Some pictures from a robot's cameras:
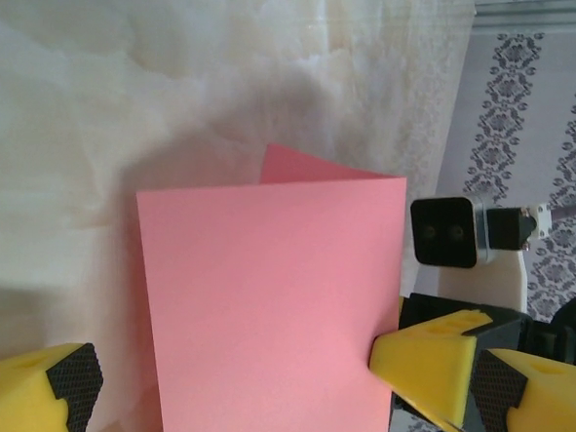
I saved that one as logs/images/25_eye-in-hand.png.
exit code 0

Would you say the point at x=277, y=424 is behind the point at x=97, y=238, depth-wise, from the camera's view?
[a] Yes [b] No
[a]
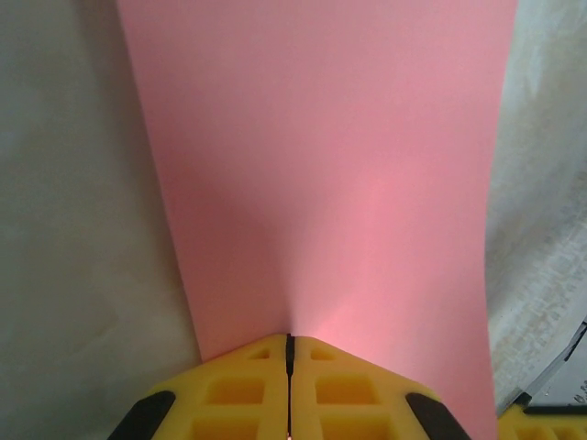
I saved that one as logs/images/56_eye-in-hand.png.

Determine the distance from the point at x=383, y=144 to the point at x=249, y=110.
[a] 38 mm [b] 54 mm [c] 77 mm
[a]
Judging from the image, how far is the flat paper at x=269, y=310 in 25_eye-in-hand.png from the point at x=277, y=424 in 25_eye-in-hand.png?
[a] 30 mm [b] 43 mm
[b]
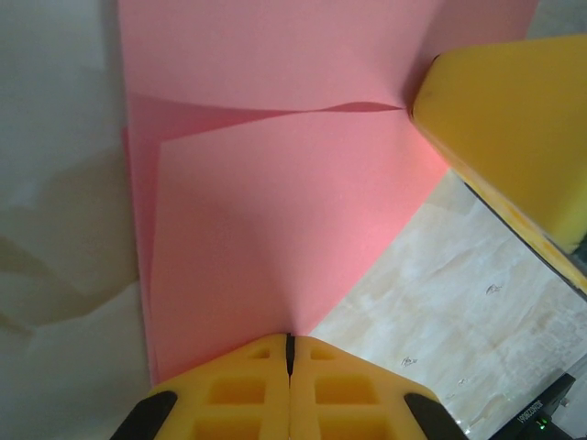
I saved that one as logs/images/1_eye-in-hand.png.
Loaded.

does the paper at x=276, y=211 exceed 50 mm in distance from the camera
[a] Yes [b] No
[a]
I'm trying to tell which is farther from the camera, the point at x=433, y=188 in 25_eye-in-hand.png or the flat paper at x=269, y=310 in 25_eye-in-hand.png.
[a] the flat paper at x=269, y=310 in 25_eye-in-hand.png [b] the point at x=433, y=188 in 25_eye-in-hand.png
[b]
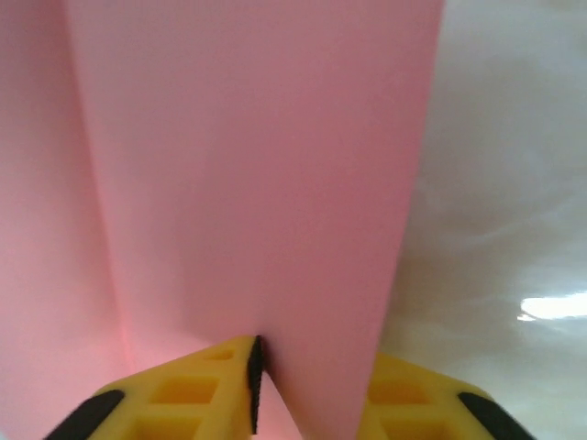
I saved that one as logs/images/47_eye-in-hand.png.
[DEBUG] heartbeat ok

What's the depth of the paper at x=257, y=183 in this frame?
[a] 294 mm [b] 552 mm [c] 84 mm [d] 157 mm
[c]
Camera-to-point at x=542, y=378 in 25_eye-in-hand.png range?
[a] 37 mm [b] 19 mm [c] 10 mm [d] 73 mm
[d]
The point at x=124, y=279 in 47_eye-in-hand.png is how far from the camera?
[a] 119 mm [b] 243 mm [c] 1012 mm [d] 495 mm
[a]
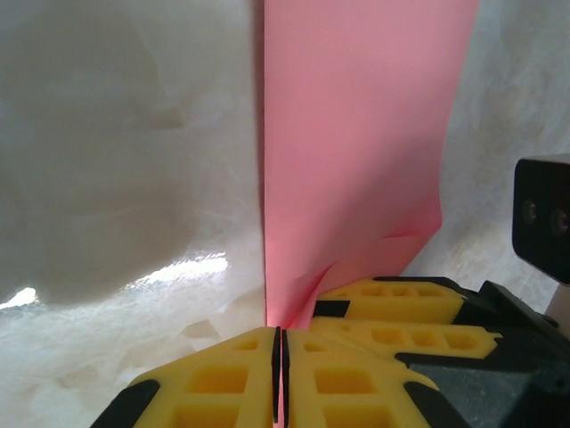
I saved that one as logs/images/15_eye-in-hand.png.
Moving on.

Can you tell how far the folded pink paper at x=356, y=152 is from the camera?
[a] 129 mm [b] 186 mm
[a]
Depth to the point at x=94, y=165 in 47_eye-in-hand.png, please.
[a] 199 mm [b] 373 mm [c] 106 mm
[c]
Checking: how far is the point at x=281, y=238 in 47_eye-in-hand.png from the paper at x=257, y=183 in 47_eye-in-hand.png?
14 mm
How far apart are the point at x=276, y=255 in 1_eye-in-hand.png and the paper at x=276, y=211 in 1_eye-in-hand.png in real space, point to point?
11 mm
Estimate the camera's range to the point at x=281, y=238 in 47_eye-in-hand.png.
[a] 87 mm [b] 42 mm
[a]
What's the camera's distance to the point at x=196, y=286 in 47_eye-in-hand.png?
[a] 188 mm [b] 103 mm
[b]
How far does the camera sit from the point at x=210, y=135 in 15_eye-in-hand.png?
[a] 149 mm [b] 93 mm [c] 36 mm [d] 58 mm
[b]
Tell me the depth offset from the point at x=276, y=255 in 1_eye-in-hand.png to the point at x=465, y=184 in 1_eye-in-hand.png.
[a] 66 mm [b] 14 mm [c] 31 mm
[c]
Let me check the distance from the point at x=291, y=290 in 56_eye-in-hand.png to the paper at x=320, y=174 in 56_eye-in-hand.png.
29 mm
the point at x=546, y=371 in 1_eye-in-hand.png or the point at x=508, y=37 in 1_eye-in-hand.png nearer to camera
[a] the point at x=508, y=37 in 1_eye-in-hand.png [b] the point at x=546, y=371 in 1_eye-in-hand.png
[a]
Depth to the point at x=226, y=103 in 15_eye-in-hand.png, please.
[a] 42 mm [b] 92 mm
[b]
